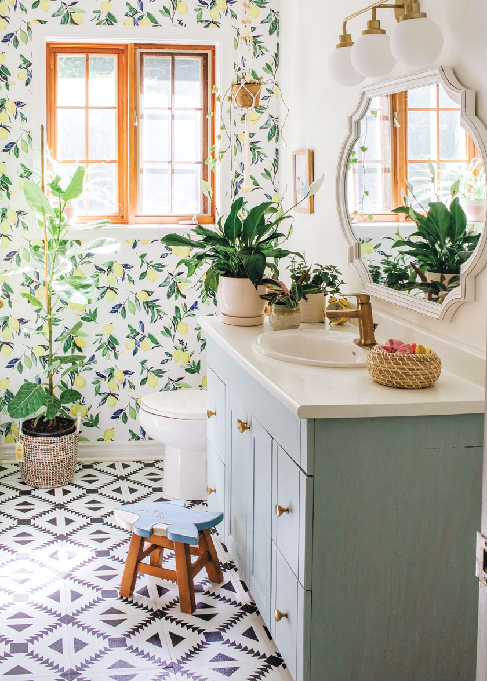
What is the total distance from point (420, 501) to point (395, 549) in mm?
131

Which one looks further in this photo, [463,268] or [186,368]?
[186,368]

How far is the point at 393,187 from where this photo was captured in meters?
2.25

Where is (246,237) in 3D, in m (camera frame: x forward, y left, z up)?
(2.70, -0.01, 0.38)

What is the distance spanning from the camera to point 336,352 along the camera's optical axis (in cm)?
241

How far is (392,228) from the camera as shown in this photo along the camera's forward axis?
2.28 m

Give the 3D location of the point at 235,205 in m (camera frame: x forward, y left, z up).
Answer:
(2.71, 0.03, 0.50)

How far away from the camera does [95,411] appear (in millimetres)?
3803

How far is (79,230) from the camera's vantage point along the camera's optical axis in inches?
142

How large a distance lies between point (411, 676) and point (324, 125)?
208 cm

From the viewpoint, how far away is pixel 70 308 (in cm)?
371

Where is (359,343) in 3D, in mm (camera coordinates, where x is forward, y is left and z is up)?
(2309, -367, -10)

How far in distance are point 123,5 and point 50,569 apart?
2617 millimetres

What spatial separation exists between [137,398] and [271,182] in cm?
132

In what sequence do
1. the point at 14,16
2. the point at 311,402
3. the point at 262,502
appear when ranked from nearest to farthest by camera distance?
the point at 311,402, the point at 262,502, the point at 14,16

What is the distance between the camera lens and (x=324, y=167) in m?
2.97

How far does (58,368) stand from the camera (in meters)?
3.71

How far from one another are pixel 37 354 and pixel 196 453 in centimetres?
103

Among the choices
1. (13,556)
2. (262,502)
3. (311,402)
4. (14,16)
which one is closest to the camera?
(311,402)

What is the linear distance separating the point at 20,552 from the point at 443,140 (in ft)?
6.93

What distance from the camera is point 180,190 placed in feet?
12.5

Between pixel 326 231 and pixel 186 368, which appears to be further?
pixel 186 368

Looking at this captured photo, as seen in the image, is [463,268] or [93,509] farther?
[93,509]
